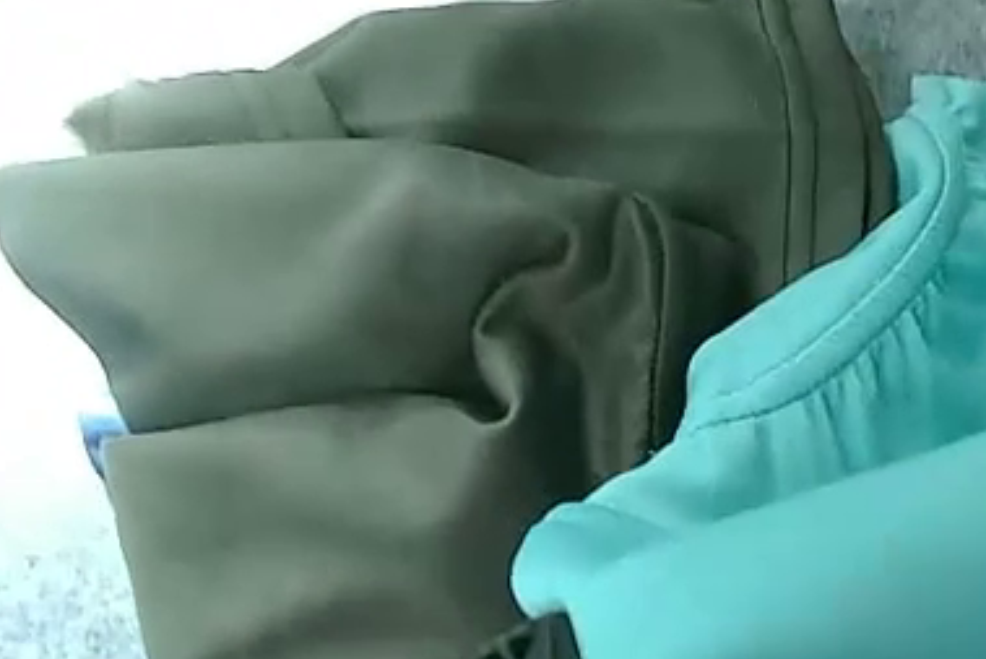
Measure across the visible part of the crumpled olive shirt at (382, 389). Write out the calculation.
Actual size ~ 17.3 cm
Endpoints: (108, 485), (861, 224)
Apparent size = sqrt((861 - 108)**2 + (485 - 224)**2) = 797 px
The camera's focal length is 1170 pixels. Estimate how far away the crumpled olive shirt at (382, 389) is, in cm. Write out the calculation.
Distance = focal length * actual size / apparent size = 1170 * 17.3 / 797 = 25.4 cm
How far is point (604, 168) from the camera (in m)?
0.270
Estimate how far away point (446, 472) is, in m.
0.236
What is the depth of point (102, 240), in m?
0.237
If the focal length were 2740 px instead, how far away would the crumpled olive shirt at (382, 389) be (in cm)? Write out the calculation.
Distance = focal length * actual size / apparent size = 2740 * 17.3 / 797 = 59.5 cm
